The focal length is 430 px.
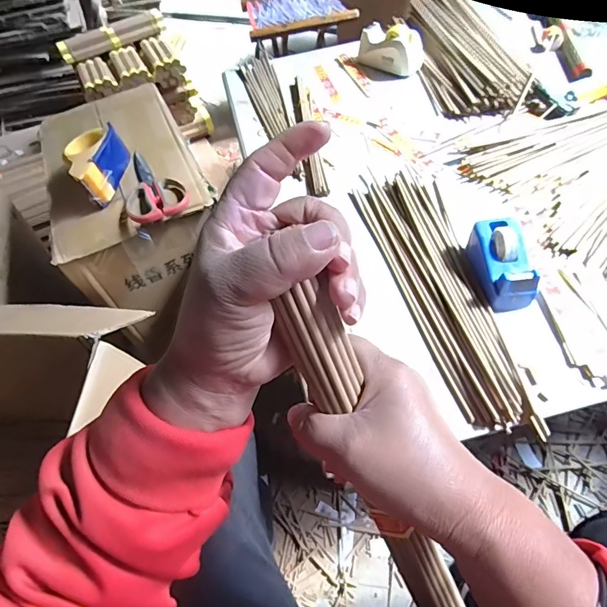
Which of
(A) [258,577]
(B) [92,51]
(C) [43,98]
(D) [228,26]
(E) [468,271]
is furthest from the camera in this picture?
(D) [228,26]

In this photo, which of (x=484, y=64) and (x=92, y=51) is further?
(x=92, y=51)

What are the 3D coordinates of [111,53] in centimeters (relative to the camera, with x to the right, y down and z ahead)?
(-55.6, -72.7, 123.9)

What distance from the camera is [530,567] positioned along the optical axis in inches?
7.37

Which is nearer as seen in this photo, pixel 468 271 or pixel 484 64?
pixel 468 271

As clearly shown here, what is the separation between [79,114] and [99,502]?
0.861 metres

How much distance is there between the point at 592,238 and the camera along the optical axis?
52.6 cm

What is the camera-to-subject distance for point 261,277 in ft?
0.563

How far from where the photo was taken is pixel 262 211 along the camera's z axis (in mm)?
207

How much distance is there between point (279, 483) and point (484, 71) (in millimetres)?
804

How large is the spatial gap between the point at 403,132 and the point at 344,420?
591 millimetres

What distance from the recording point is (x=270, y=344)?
8.35 inches

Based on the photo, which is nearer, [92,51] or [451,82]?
[451,82]

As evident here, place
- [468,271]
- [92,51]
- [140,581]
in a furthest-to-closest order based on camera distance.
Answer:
[92,51] > [468,271] > [140,581]

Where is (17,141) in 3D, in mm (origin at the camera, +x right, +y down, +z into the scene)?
(-1014, -573, 1513)

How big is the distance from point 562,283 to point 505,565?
391mm

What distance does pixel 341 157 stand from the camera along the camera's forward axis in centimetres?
65.4

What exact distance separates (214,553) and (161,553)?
207mm

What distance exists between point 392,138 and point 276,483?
2.111ft

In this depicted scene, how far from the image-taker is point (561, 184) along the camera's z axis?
58.2 cm

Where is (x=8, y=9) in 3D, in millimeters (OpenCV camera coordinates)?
(-899, -896, 1302)

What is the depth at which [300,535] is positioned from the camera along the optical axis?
75.8cm

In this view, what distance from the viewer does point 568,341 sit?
453 millimetres
